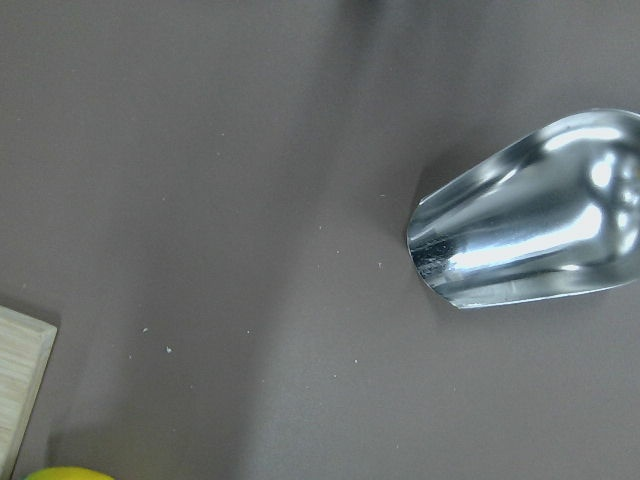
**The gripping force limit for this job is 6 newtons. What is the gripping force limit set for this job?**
6 newtons

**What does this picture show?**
A shiny metal scoop lies on a plain grey-brown surface, with parts of a pale wooden object and a yellow object at the left and bottom edges.

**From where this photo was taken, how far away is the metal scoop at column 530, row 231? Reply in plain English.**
Seen from the camera, the metal scoop at column 530, row 231 lies at a depth of 26.8 centimeters.

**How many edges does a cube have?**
12 edges

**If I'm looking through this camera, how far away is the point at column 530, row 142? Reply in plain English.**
From where the picture was taken, the point at column 530, row 142 is about 27.1 centimeters away.

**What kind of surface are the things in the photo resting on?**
A plain, smooth grey-brown surface

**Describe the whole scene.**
A shiny metal scoop lies at the right side of a plain grey-brown surface dotted with small pale specks. At the lower left, the corner of a pale wooden object comes into view, and part of something bright yellow shows at the bottom edge. A soft shadow falls across the middle of the surface.

